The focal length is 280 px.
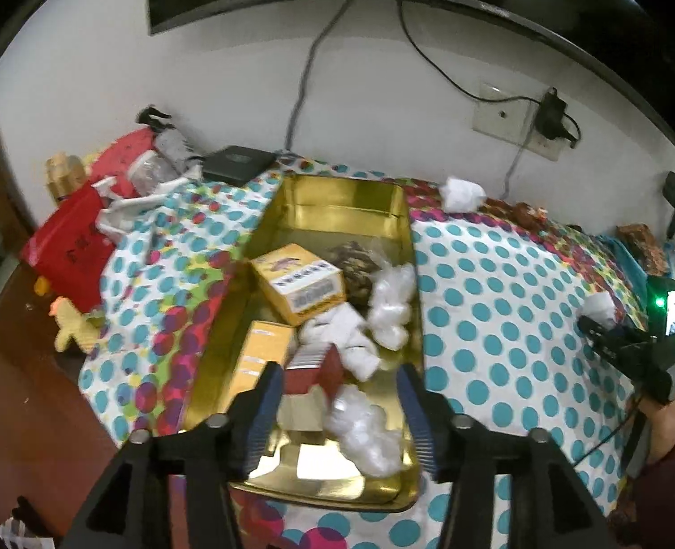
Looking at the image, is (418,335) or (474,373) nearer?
(418,335)

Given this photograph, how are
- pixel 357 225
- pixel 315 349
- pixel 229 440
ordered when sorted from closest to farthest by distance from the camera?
1. pixel 229 440
2. pixel 315 349
3. pixel 357 225

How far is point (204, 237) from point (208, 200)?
8.8 centimetres

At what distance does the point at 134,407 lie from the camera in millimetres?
181

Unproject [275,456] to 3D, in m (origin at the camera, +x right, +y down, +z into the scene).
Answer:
(-0.048, 0.136, 0.170)

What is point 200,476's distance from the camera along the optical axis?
0.047 metres

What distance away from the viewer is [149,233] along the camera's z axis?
328mm

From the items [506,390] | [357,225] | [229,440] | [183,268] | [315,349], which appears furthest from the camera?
[357,225]

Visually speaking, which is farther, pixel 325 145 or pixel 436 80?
pixel 325 145

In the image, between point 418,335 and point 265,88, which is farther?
point 265,88

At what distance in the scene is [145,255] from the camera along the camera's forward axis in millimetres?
314

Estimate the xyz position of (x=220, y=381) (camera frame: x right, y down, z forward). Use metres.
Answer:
(-0.096, 0.085, 0.196)

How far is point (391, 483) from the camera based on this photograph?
0.520ft

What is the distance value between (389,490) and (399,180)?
434 mm

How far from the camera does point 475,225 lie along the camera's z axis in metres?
0.370

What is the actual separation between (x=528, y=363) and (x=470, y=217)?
238 millimetres

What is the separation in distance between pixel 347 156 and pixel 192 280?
32.8cm

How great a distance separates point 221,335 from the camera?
0.666 ft

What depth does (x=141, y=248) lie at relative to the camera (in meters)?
0.314

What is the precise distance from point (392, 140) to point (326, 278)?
0.321 meters

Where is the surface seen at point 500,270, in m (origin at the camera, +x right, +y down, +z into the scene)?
(0.210, -0.008, 0.311)

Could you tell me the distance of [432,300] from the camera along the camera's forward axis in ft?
0.906

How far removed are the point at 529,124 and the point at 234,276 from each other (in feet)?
1.544
